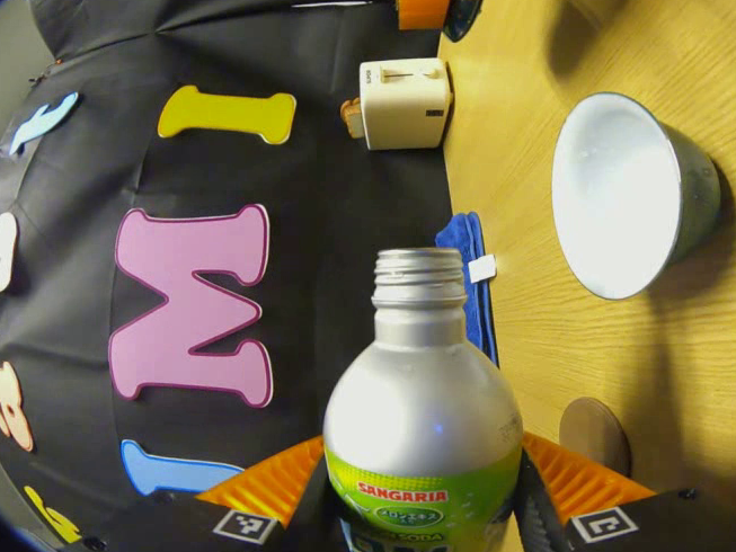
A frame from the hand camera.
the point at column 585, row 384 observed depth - 22.9 centimetres
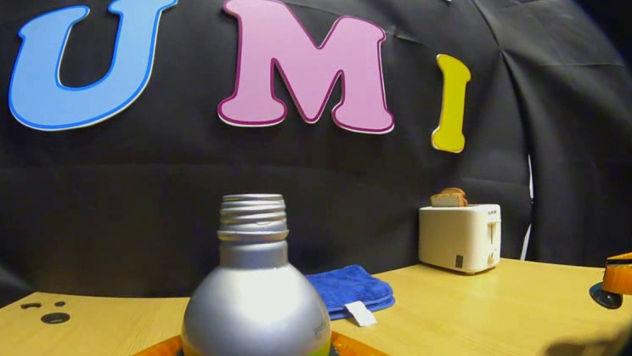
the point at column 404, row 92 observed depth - 53.9 centimetres
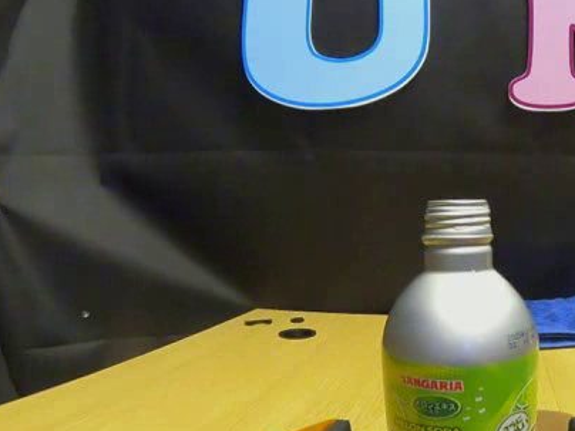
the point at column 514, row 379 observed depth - 12.4 centimetres
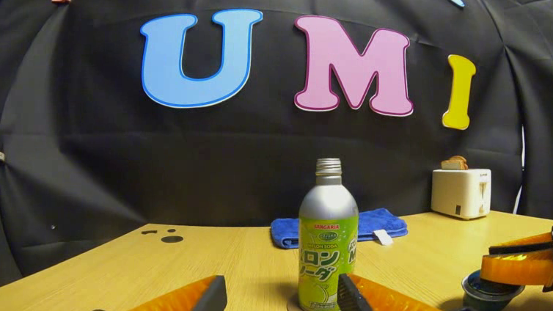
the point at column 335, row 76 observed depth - 50.0 centimetres
